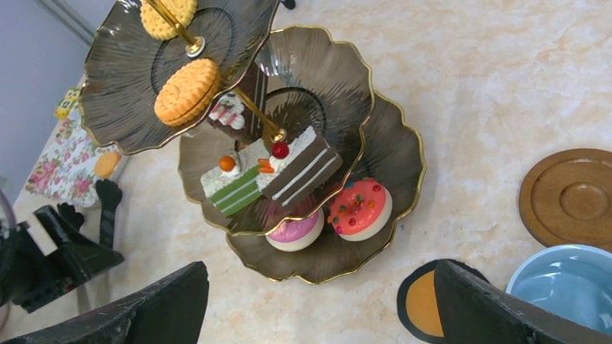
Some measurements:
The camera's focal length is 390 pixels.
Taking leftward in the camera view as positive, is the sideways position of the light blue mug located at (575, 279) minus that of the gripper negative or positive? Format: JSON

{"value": "negative"}

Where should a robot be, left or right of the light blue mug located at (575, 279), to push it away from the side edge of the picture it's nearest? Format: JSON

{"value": "right"}

